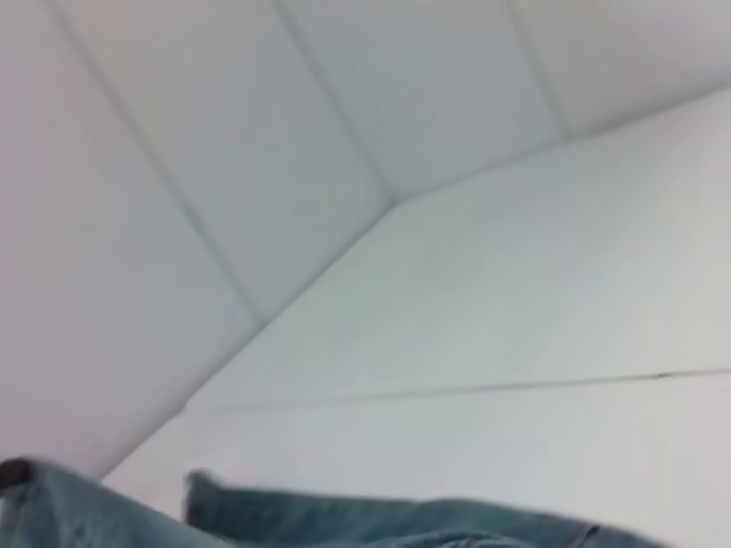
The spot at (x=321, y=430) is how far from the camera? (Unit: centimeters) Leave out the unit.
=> 67.1
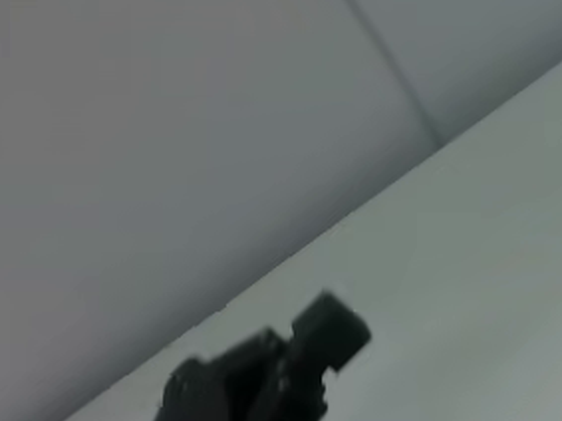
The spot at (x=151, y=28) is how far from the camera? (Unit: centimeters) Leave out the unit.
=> 70.5
